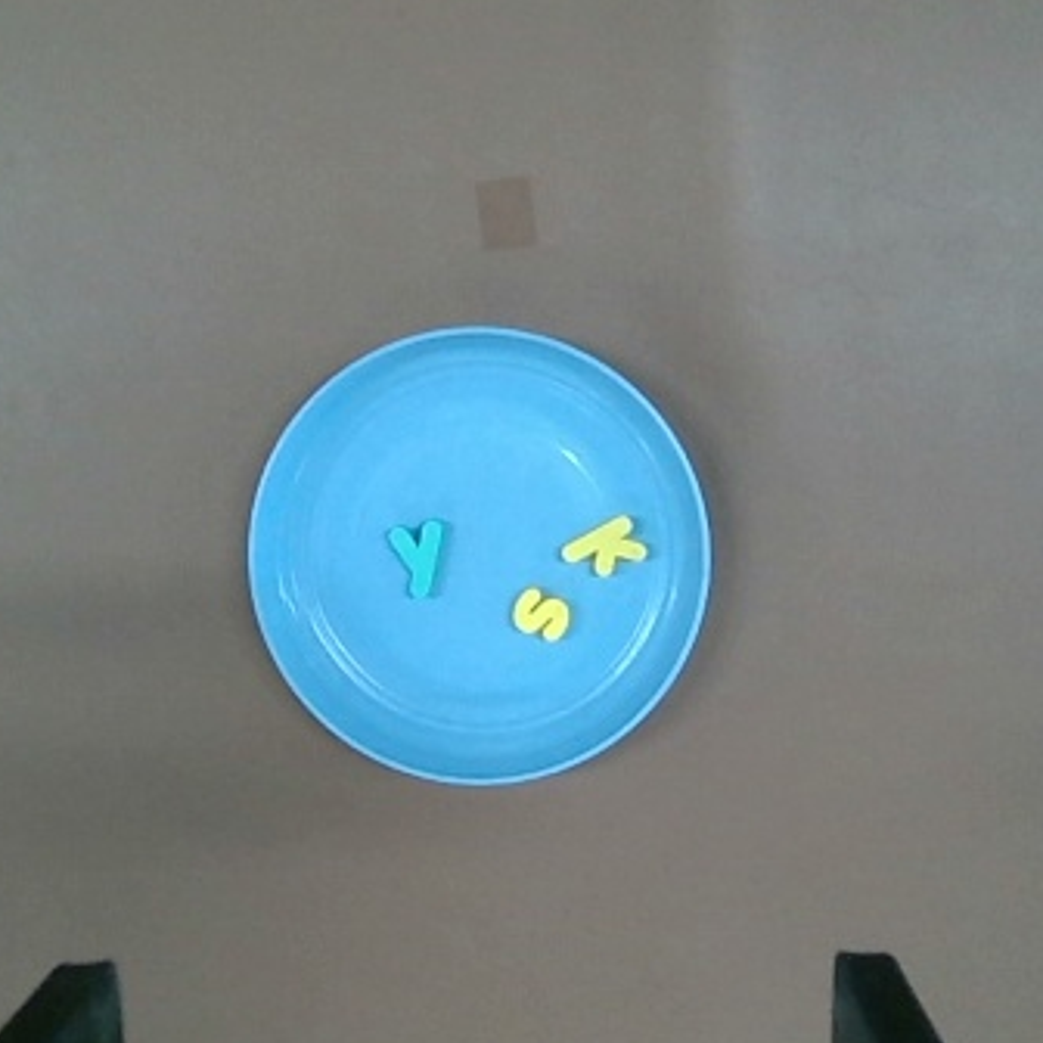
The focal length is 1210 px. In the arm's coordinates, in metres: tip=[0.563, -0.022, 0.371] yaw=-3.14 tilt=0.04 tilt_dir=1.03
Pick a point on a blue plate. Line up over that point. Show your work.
Blue plate: at (442, 613)
Going straight down, the gripper lands at: (552, 567)
Error right in the picture ≈ -0.049 m
Error up in the picture ≈ -0.020 m
Picture right, in the arm's axes = (cos(yaw), sin(yaw)) = (cos(-3.14), sin(-3.14)) = (-1.000, -0.002)
Picture up, in the arm's axes = (-sin(yaw), cos(yaw)) = (0.002, -1.000)
Move = error right × picture right + error up × picture up = -0.049 × (-1.000, -0.002) + (-0.020) × (0.002, -1.000) = (0.049, 0.020) m
New position = tip + move = (0.563, -0.022) + (0.049, 0.020) = (0.612, -0.002) m
Length of the move = √(0.049² + 0.020²) = 0.053 m
Lined up already (within 0.02 m)? 0.053 ≥ 0.02, so no
